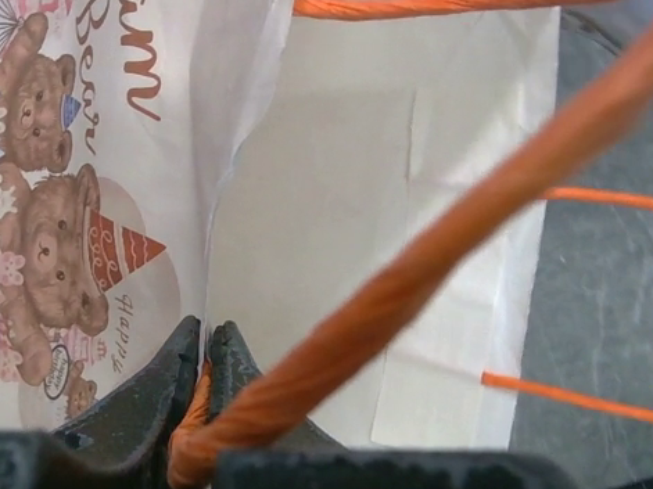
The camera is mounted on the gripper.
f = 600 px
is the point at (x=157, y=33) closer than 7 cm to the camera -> No
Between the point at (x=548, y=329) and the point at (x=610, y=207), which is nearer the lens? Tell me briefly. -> The point at (x=548, y=329) is closer.
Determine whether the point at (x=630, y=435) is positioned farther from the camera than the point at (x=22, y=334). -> Yes
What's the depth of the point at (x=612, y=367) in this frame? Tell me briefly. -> 61 cm.
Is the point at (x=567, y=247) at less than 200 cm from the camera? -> Yes
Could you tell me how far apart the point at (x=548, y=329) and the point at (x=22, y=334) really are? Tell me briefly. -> Roughly 51 cm.
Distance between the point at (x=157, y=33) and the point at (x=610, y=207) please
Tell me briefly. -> approx 63 cm
